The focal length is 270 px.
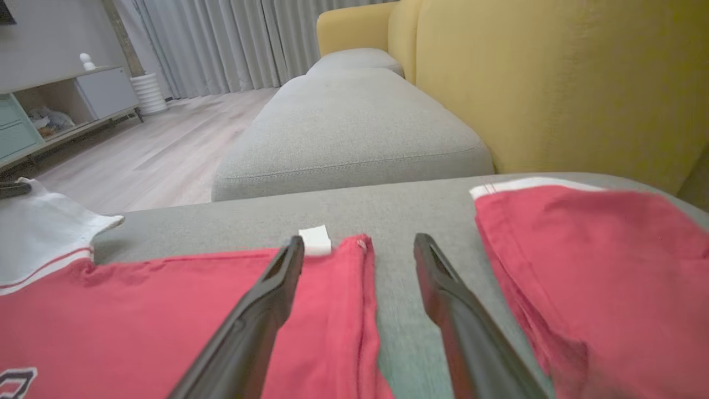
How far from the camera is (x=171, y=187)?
49.56 inches

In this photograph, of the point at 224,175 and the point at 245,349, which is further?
the point at 224,175

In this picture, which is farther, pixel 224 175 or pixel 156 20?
pixel 156 20

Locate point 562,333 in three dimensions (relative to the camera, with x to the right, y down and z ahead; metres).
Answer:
(0.097, 0.052, 0.125)

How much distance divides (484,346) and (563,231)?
14.9 cm

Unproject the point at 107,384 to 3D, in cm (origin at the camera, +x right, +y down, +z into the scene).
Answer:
(-14.1, 9.3, 14.8)

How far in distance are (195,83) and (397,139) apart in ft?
12.26

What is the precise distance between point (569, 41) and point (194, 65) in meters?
3.89

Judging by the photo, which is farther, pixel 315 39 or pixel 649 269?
pixel 315 39

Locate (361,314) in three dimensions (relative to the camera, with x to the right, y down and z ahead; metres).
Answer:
(0.004, 0.054, 0.158)

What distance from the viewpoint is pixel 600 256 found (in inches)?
6.10

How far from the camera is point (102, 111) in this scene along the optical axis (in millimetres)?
2057

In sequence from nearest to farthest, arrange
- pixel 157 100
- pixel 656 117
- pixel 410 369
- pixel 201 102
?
pixel 410 369, pixel 656 117, pixel 157 100, pixel 201 102

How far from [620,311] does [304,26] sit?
363.4cm

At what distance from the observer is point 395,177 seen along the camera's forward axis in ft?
1.61

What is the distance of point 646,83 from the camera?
0.34 m

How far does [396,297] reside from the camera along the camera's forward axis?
0.18m

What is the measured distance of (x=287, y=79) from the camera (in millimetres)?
3245

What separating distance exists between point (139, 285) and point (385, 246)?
197mm

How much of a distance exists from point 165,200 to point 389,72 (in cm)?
110.0

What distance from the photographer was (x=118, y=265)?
225 mm

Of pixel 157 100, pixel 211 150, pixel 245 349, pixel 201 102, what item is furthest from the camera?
pixel 201 102

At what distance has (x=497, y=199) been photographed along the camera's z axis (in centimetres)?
19.7
